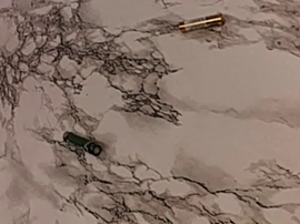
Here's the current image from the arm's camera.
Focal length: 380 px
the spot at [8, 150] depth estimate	38.6 centimetres.
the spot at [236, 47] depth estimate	32.9 centimetres.
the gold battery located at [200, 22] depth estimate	35.4 centimetres.
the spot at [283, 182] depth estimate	24.9 centimetres.
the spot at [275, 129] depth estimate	27.2 centimetres.
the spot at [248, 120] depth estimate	28.6 centimetres.
